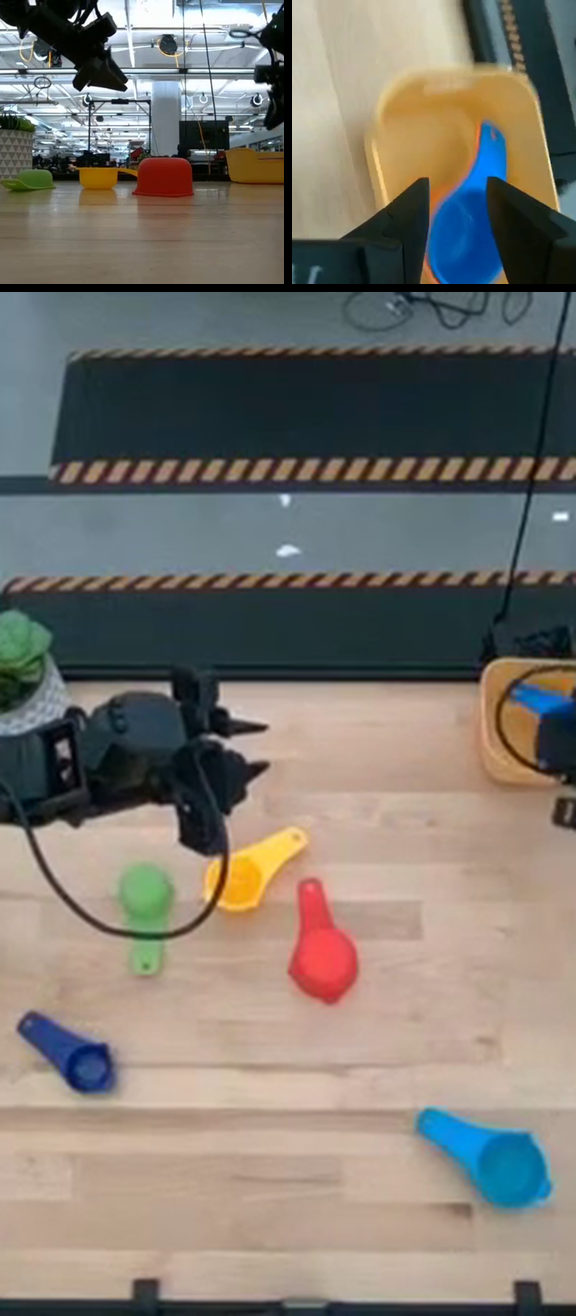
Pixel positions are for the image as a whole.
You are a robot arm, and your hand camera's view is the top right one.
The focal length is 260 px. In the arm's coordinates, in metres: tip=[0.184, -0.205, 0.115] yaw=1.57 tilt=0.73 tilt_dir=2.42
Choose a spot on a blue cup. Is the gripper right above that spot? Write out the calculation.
Blue cup: pixel (489, 158)
Spot straight below the gripper: (369, 186)
Offset right in the image ≈ 0.081 m
Offset up in the image ≈ 0.024 m
Image right, in the arm's axes = (cos(yaw), sin(yaw)) = (cos(1.57), sin(1.57)) = (0.001, 1.000)
Image up, in the arm's axes = (-sin(yaw), cos(yaw)) = (-1.000, 0.001)
Move = offset right × image right + offset up × image up = 0.081 × (0.001, 1.000) + 0.024 × (-1.000, 0.001) = (-0.024, 0.081) m
New position = tip + move = (0.184, -0.205) + (-0.024, 0.081) = (0.160, -0.124) m
Length of the move = √((-0.024)² + 0.081²) = 0.084 m
Lined up (within 0.02 m)? 0.084 ≥ 0.02, so no
